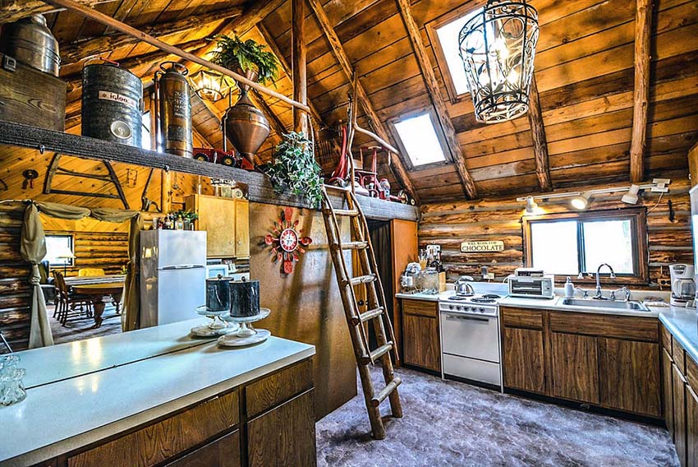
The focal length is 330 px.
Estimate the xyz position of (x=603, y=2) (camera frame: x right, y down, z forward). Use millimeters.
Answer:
(1989, -1797, 2596)

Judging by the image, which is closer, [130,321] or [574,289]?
[130,321]

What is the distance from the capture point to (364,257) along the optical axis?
3.17 metres

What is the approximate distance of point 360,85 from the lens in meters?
3.83

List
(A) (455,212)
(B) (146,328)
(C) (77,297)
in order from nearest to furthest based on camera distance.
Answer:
(C) (77,297), (B) (146,328), (A) (455,212)

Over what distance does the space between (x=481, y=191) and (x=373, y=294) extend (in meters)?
2.24

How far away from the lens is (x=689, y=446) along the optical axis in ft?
6.48

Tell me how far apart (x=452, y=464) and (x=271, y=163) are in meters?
2.62

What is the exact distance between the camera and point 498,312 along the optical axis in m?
3.53

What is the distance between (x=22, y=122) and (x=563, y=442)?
3985 mm

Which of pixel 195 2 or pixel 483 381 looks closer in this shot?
pixel 195 2

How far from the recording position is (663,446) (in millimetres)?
2545

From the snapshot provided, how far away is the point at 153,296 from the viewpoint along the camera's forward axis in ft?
5.70

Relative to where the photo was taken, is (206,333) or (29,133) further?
(206,333)

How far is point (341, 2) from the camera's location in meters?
3.29

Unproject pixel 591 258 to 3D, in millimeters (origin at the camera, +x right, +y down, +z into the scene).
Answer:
(2731, 282, 3746)

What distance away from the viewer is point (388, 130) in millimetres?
4090

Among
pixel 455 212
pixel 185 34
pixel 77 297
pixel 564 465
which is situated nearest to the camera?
pixel 77 297

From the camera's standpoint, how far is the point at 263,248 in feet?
8.48

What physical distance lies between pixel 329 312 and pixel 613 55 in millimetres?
3326

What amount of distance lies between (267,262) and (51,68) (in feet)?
5.40

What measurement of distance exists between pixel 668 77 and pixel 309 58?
3.41m

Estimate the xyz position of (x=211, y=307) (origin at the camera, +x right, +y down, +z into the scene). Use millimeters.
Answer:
(-800, 427, 1936)
